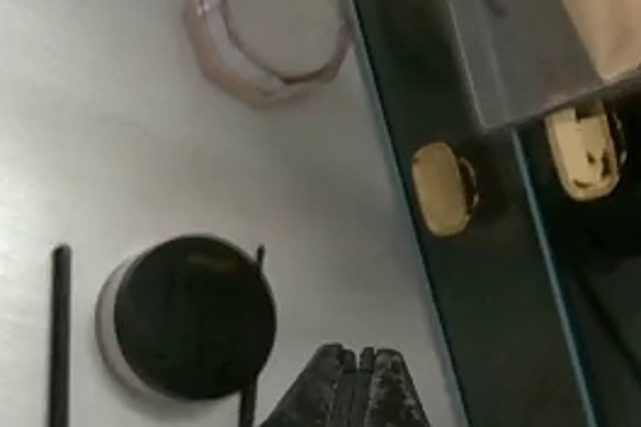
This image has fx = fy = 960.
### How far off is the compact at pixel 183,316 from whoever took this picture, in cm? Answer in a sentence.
As far as I can tell, the compact at pixel 183,316 is 34.4 cm from the camera.

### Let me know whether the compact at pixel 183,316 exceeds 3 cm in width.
yes

